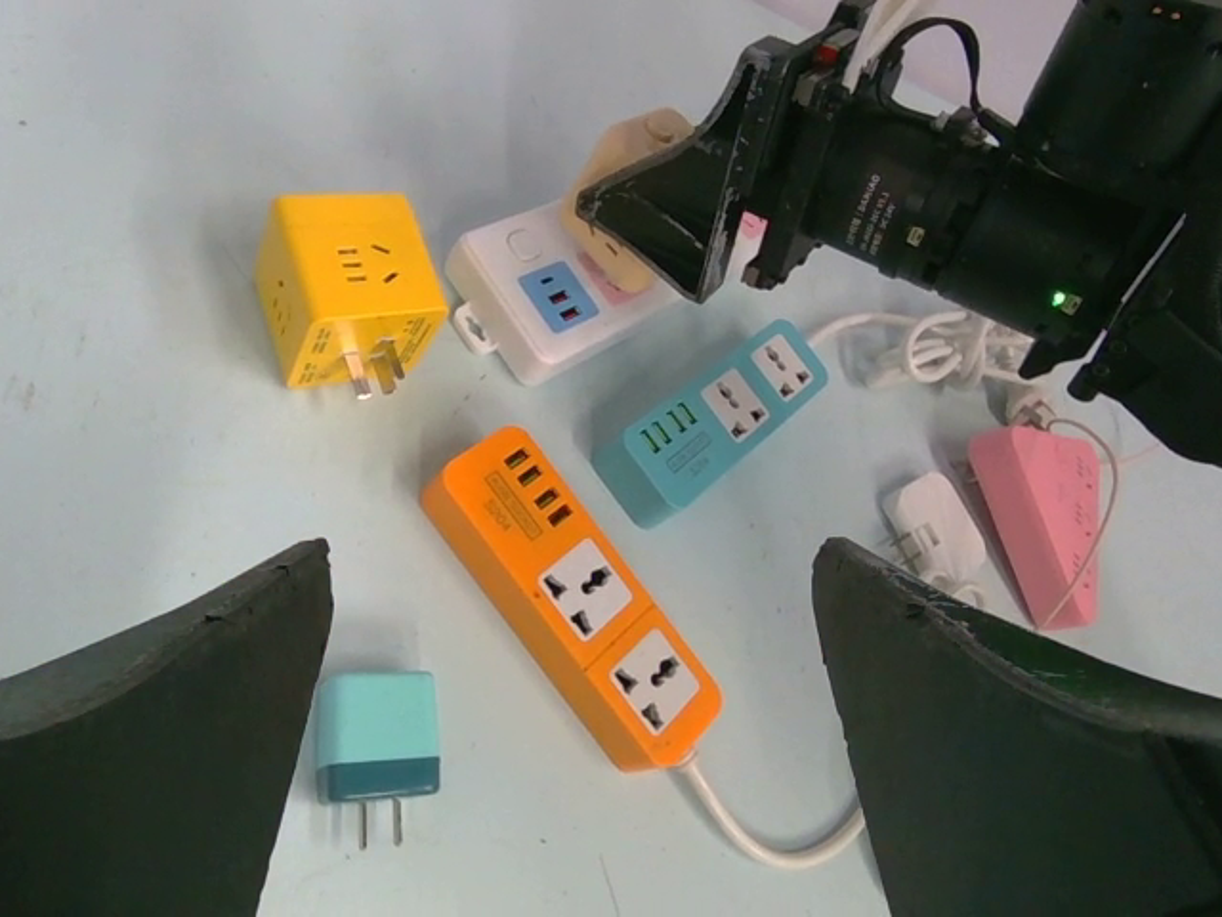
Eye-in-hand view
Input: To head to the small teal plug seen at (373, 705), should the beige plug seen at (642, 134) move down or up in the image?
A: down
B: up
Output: A
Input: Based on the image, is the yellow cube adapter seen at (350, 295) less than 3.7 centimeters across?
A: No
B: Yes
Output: A
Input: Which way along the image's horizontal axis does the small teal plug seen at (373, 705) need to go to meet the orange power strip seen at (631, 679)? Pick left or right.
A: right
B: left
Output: A
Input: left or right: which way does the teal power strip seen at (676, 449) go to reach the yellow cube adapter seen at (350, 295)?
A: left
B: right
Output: A
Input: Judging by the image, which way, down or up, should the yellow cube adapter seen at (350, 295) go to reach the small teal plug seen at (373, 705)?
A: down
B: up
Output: A
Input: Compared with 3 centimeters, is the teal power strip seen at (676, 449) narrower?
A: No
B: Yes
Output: A
